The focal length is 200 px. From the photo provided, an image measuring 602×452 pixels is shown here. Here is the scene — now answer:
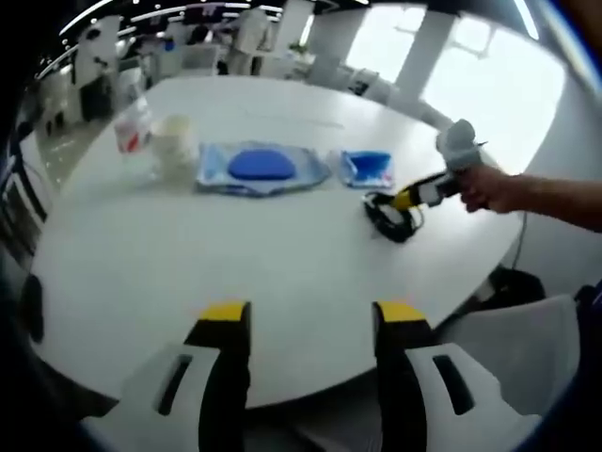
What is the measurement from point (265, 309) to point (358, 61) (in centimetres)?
431.4

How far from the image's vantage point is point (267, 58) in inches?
82.01

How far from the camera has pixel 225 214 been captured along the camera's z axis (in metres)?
0.238

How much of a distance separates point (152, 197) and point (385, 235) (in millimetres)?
351

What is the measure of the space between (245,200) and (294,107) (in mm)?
458

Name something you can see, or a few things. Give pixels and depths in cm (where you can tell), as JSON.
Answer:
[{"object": "smaller blue pouch", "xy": [368, 169], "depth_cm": 38.8}, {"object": "clear bottle", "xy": [133, 127]}, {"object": "coiled black cable", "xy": [390, 214]}, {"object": "blue disc", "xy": [261, 168], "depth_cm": 29.7}, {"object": "white cup", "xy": [175, 143], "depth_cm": 20.6}]

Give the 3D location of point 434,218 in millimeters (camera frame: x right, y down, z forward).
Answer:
(274, -7, 378)

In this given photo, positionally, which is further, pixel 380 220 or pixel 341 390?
pixel 380 220

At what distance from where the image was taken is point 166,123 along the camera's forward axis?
0.662ft

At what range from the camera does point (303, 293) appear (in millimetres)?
202

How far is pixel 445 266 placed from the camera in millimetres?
291

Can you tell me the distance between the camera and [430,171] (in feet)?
1.856

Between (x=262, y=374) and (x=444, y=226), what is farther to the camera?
(x=444, y=226)

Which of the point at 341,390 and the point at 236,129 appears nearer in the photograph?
the point at 341,390

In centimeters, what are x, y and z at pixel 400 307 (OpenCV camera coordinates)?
(5.1, 4.8, 9.7)

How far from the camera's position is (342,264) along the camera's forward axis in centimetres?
24.0

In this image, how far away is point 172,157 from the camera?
218 mm

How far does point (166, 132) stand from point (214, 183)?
0.103 m
